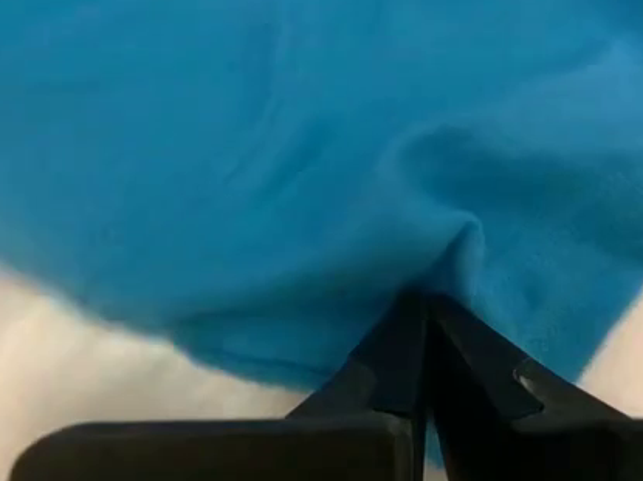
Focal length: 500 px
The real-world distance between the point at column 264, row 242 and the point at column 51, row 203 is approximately two inches.
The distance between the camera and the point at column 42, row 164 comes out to four inches.
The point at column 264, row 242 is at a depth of four inches.
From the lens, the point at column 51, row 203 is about four inches away.
